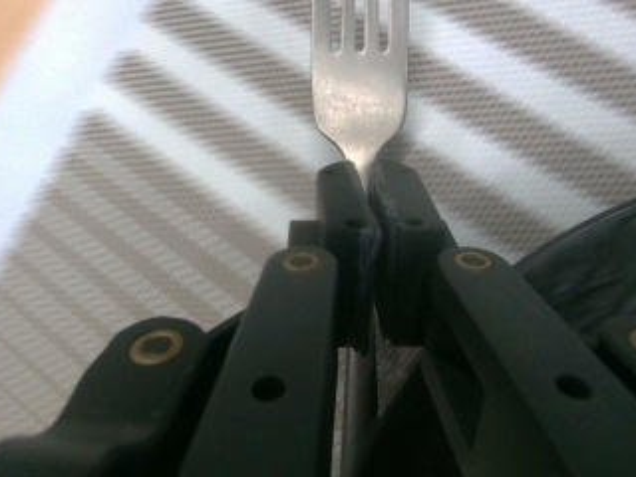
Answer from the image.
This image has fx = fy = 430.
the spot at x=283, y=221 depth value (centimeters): 12.9
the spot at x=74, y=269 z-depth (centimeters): 14.5
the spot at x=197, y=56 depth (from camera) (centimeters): 13.7
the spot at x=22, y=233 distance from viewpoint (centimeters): 15.0
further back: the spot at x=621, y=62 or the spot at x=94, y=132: spot at x=94, y=132
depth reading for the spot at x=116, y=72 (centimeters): 14.3
